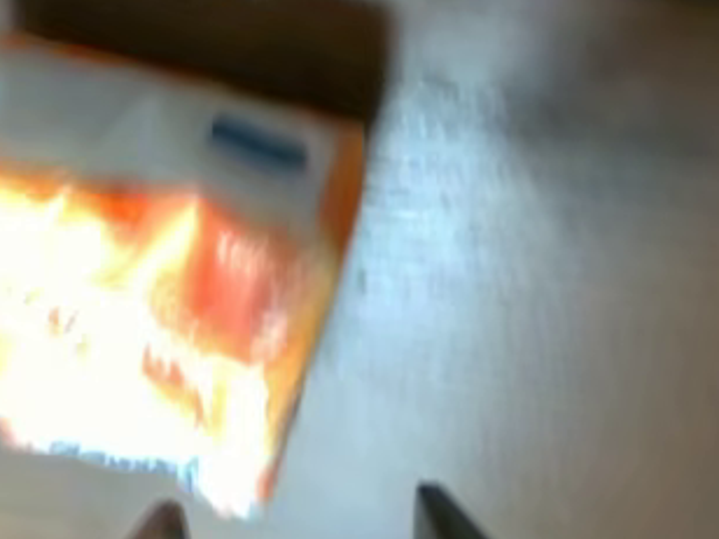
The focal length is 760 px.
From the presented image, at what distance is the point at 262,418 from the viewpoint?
0.11m

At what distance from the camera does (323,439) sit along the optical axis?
170mm

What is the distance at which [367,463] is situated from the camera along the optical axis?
0.566 ft

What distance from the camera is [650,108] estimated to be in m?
0.09

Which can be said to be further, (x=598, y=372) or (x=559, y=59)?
(x=598, y=372)

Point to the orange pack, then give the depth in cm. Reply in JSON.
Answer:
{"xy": [136, 302], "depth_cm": 9.3}

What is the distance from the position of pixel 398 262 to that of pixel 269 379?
0.103 feet

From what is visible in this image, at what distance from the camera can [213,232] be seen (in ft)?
0.28

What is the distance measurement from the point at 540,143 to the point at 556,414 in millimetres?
62

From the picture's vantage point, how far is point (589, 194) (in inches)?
4.13

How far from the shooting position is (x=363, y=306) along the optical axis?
5.21 inches

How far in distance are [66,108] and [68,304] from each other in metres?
0.03

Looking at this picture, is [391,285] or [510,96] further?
[391,285]

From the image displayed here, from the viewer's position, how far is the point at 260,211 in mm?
85

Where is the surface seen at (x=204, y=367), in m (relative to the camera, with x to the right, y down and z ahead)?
(-0.021, 0.013, 0.101)

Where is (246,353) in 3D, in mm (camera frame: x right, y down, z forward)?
(-15, 11, 98)

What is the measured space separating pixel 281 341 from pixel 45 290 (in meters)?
0.03
